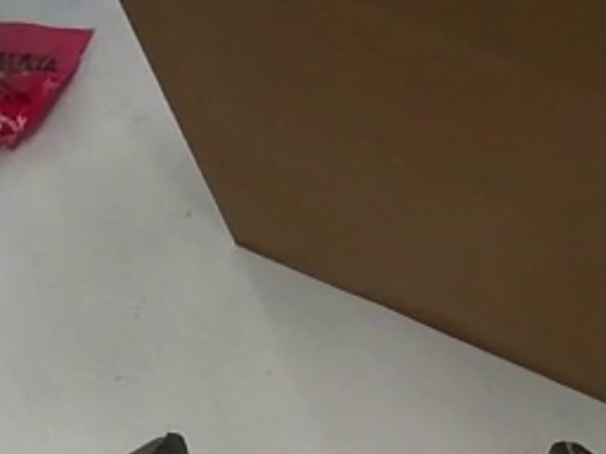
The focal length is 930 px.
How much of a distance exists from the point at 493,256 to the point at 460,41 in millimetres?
109

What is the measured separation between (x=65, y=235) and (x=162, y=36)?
19.2 cm

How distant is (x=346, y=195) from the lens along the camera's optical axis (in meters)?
0.339

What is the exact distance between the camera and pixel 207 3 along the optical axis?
283 mm

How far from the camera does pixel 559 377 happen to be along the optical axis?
385 mm

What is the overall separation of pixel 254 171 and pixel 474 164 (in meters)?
0.121

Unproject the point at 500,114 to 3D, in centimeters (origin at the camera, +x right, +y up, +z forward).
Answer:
(5.1, 2.9, 24.1)

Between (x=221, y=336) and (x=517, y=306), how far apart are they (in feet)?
0.508

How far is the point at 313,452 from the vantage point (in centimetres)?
40.2

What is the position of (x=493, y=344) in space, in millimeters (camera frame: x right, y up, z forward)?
(82, -50, 393)

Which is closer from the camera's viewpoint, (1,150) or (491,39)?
(491,39)

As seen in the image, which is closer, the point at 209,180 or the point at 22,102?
the point at 209,180

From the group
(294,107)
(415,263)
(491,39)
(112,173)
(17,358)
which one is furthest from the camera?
(112,173)

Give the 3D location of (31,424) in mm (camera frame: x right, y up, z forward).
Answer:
(-125, -92, 437)

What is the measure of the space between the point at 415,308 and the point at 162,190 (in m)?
0.154

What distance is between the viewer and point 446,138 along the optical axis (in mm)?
267

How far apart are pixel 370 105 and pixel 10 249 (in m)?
0.273

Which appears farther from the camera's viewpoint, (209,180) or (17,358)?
(17,358)

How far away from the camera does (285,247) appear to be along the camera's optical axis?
1.393 ft

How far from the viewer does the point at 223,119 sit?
345 mm

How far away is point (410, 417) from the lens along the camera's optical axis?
401 millimetres

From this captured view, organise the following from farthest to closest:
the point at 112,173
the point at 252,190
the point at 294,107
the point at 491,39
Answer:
the point at 112,173, the point at 252,190, the point at 294,107, the point at 491,39

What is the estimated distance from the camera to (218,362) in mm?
433
